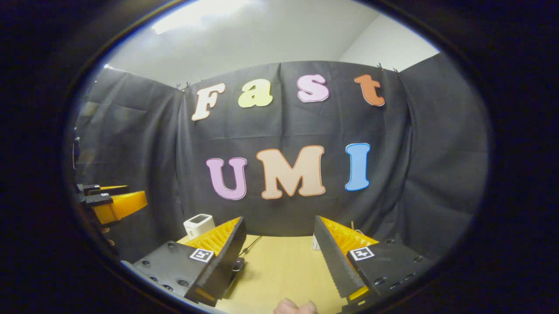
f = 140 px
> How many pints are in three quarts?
Six pints.
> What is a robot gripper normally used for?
Grasping and holding objects.
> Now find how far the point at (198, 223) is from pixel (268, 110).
Approximately 887 mm.
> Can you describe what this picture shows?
A fisheye view shows black and yellow gripper fingers over a light-coloured table, with colourful letters spelling "Fast UMI" on a black curtain behind.
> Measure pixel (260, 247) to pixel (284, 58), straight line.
Approximately 1614 mm.
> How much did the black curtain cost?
Can't tell from the photo.
